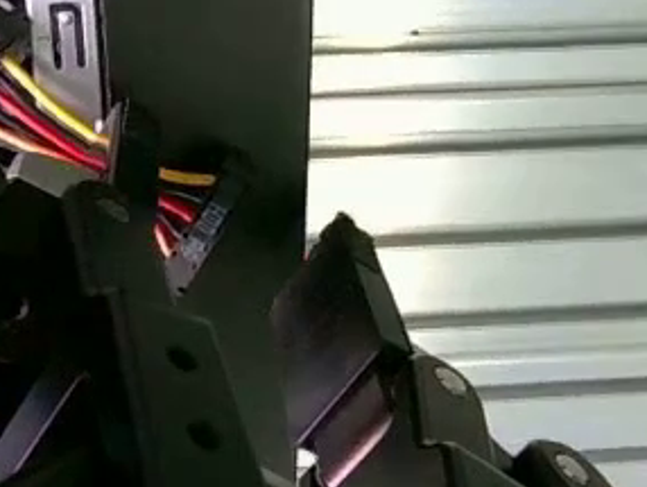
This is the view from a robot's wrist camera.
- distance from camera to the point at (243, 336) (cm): 17
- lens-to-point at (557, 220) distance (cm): 39
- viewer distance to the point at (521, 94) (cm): 36
